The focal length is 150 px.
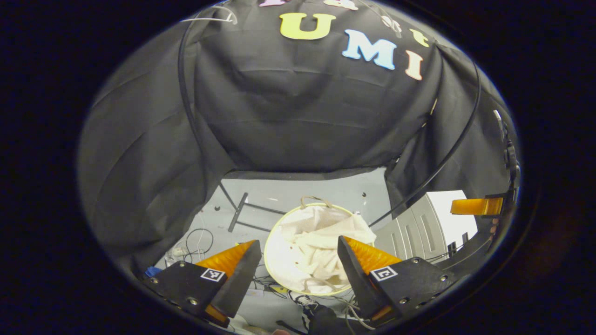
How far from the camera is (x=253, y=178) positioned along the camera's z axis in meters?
1.140

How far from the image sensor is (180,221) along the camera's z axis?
0.675 meters

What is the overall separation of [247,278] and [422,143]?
1.506 metres

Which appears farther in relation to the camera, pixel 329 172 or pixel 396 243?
pixel 329 172

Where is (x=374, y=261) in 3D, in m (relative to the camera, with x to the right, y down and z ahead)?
(0.069, 0.092, 0.095)

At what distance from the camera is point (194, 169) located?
0.832 meters

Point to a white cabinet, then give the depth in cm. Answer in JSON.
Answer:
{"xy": [409, 228], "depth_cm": 49.6}

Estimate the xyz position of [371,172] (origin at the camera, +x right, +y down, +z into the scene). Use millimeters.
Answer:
(778, 34, 1406)

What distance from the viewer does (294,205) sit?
1.014m

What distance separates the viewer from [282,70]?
65.6 centimetres

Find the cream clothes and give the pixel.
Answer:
[321,237]

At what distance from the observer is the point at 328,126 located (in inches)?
37.18

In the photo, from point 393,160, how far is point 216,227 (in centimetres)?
162.8

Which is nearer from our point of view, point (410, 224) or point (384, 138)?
point (410, 224)

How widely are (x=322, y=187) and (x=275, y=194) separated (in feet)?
1.266

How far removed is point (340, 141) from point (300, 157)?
33.9 centimetres

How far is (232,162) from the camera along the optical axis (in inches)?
45.32

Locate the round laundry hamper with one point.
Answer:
[275,227]

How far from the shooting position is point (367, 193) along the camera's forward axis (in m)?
1.201

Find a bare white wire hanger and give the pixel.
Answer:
(209, 18)

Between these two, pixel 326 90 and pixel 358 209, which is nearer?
pixel 326 90
